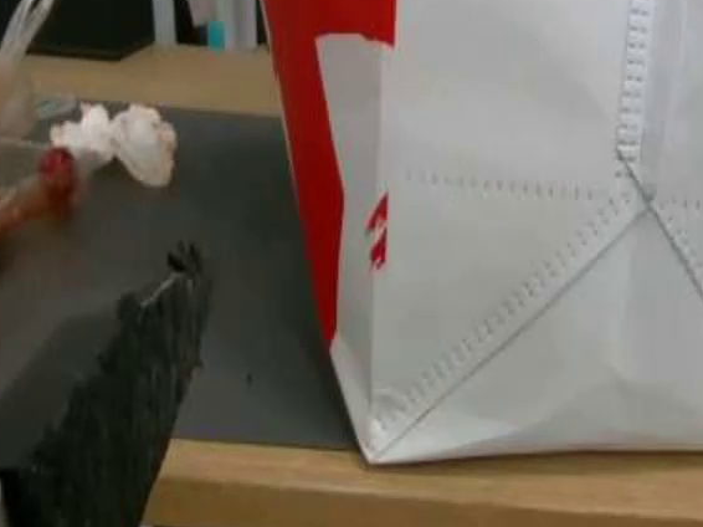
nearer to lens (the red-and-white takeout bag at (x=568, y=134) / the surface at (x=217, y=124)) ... red-and-white takeout bag at (x=568, y=134)
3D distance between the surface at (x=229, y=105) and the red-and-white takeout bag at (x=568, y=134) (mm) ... 489
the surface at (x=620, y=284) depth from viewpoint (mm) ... 233
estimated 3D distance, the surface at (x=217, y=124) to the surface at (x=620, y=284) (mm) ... 445
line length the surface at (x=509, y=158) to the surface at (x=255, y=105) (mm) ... 472
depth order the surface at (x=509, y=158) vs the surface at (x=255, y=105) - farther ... surface at (x=255, y=105)
